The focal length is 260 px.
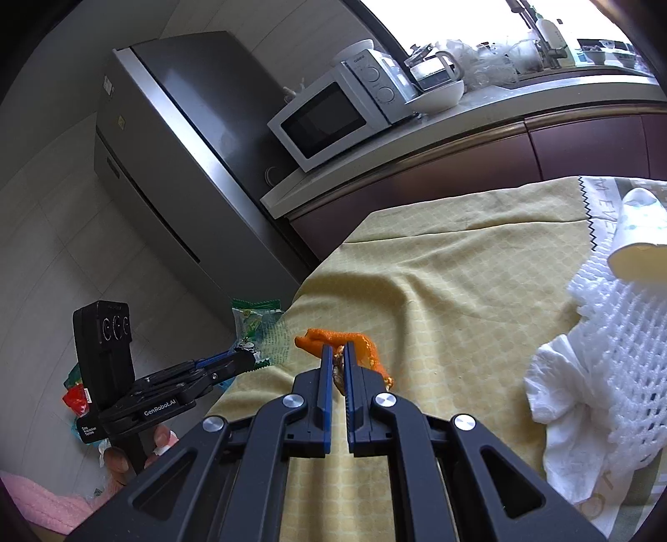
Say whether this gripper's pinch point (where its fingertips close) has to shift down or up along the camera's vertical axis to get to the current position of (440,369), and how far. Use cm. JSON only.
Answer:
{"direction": "down", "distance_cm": 2.2}

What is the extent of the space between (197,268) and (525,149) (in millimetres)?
1289

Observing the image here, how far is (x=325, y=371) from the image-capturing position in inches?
3.76

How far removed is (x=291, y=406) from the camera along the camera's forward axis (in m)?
0.075

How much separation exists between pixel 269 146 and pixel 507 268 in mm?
907

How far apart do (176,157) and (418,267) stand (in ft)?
2.612

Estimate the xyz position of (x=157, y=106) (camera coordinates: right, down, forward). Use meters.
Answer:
(-0.552, -0.567, 0.496)

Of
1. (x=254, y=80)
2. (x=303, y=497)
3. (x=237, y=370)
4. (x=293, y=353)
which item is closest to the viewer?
(x=303, y=497)

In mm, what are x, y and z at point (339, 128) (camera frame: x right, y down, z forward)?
(13, -494, 679)

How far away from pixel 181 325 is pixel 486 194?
156.1 cm

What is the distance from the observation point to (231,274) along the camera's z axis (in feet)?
3.281

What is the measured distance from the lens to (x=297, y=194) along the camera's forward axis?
0.688 m

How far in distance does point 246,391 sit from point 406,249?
0.860 ft

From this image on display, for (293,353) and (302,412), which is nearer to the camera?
(302,412)

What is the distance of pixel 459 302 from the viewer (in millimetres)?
199

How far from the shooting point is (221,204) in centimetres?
70.7

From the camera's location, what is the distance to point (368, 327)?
24.7 centimetres

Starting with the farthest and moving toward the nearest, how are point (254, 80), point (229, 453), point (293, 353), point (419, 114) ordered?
1. point (254, 80)
2. point (419, 114)
3. point (293, 353)
4. point (229, 453)

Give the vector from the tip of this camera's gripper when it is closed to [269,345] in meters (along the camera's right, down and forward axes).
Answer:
(-0.059, 0.014, 0.090)

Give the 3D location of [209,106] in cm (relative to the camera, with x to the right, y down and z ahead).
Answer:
(-43.6, -63.3, 64.0)

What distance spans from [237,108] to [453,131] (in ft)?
2.527

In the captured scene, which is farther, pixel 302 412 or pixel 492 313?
pixel 492 313

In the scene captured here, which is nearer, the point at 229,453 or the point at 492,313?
the point at 229,453

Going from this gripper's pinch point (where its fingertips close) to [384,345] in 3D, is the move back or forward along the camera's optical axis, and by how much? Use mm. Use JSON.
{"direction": "forward", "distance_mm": 90}

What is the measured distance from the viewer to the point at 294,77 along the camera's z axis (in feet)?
2.813

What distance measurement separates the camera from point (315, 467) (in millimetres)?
162

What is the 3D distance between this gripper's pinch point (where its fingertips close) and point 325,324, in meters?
0.164
